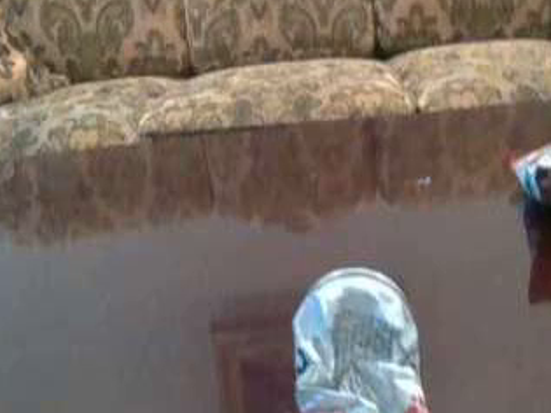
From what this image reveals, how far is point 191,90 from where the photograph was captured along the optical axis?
1.309 m

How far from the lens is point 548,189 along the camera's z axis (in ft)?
1.345

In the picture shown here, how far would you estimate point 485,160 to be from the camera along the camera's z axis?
550 millimetres

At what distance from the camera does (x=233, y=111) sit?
3.646ft

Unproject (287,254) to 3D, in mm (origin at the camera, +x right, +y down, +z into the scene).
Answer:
(9, 27, 424)

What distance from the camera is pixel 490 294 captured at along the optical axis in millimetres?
350

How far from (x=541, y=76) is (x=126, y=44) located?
1092mm

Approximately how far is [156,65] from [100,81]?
15.4 centimetres

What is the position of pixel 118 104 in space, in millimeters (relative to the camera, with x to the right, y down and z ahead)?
(-343, -166, 1298)

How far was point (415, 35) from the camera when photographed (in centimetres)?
158.1

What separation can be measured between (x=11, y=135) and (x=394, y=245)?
0.988 m

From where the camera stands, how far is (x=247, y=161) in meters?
0.610

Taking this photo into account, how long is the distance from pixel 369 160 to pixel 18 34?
1388mm

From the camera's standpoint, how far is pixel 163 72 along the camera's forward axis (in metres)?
1.649

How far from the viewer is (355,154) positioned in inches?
23.64

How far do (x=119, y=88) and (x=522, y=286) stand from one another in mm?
1253

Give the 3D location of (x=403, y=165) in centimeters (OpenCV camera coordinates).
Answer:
(12.7, -3.0, 56.0)
